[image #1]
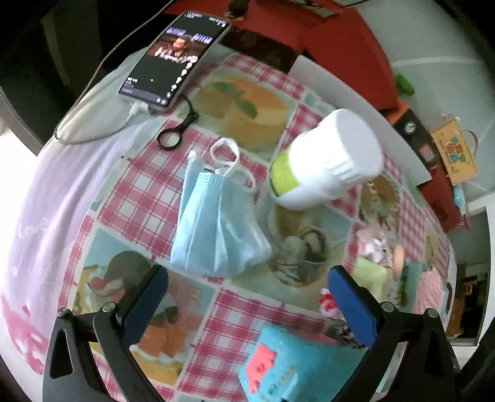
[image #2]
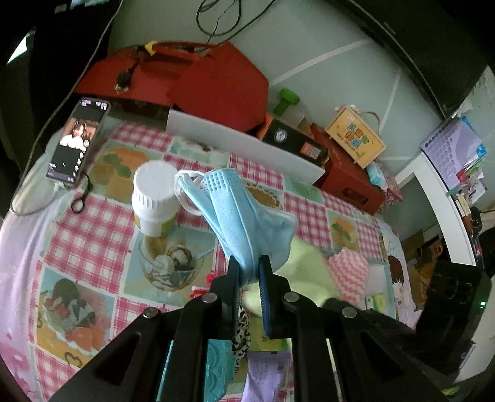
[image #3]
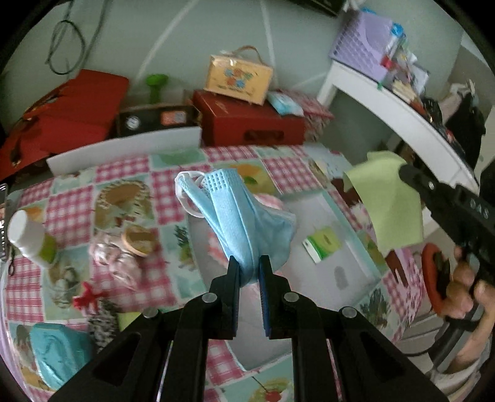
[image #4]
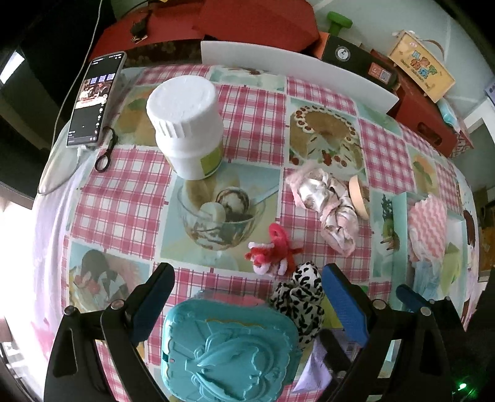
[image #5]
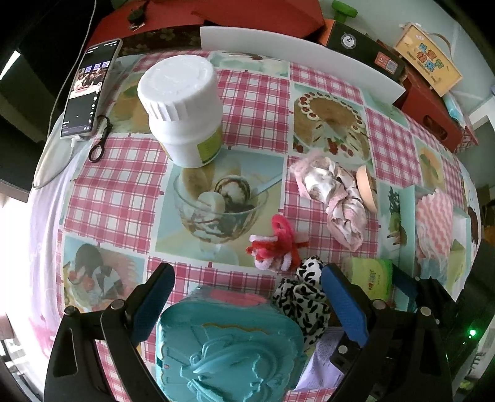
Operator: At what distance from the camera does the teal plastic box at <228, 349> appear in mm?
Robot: 74mm.
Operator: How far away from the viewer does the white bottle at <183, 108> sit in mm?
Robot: 91mm.
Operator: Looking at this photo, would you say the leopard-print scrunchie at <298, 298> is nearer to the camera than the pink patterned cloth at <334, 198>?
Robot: Yes.
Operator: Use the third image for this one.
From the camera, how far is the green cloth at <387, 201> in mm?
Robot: 152mm.
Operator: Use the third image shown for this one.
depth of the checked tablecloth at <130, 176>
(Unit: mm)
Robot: 310mm.
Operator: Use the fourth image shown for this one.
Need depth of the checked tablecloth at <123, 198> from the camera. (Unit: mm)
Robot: 181mm.
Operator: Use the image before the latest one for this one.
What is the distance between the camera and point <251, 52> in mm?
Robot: 243mm.
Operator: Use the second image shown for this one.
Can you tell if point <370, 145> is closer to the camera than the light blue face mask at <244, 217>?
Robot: No.
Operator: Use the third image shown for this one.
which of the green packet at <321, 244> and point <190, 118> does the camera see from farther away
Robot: Point <190, 118>.
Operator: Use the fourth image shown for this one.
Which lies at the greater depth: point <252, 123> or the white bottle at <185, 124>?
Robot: Point <252, 123>.
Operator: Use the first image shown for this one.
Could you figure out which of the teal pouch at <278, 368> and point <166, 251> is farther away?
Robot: Point <166, 251>.
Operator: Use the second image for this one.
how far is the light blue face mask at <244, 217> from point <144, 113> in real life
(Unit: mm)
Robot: 529mm.
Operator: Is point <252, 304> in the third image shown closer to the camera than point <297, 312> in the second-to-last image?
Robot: No.
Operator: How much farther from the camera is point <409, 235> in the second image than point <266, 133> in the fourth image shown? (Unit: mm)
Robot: 1097mm.
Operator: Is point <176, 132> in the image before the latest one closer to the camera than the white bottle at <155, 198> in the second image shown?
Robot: Yes.
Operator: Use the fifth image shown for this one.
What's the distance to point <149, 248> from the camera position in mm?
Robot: 162mm.
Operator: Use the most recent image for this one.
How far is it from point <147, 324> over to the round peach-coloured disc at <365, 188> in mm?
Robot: 199mm.
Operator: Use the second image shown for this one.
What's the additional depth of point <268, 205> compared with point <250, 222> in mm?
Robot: 244mm.
